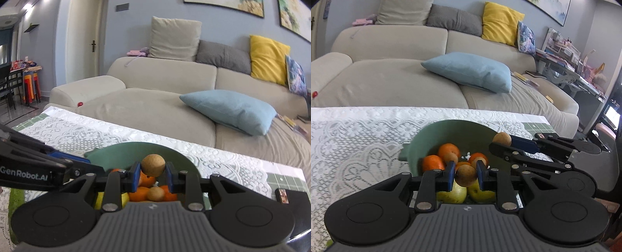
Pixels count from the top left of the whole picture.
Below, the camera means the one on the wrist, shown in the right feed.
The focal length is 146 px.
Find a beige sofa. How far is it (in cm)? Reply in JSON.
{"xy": [388, 81], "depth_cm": 52.4}
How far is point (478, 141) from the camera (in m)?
0.319
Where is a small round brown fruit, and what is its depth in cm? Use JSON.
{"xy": [466, 175], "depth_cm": 13.6}
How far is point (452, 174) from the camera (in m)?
0.120
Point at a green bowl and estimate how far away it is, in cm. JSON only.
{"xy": [466, 127], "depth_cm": 30.8}
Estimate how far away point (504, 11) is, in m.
0.973
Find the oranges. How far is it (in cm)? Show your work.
Location: (431, 163)
Edge pixels: (422, 163), (443, 162)
Apparent size = √((443 − 422)² + (163 − 162)²) = 21 px
Real size ≈ 3.7 cm
Depth = focal length × real size ÷ apparent size = 146 × 3.7 ÷ 21 = 25.7 cm
